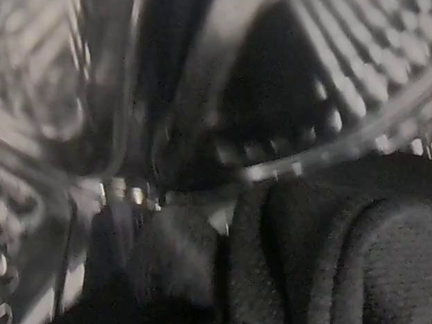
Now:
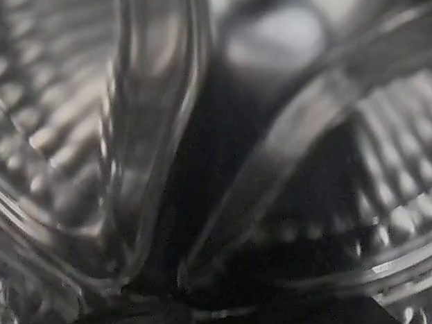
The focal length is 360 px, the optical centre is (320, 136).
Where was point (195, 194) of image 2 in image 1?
[158, 85]
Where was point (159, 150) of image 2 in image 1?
[122, 51]
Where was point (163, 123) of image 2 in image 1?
[123, 25]
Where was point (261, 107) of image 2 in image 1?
out of view
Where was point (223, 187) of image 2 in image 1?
[182, 75]
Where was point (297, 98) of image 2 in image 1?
out of view
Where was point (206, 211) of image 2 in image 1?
[170, 101]
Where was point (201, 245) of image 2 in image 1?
[169, 133]
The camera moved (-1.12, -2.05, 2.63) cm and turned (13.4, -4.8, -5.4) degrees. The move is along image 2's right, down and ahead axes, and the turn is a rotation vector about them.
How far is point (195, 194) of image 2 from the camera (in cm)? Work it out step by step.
Match in image 1: (158, 85)
Lens distortion: too large to triangulate
Depth ≈ 18.3 cm
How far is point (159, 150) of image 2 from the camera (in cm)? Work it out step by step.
Match in image 1: (122, 51)
Lens distortion: too large to triangulate
Depth ≈ 16.8 cm
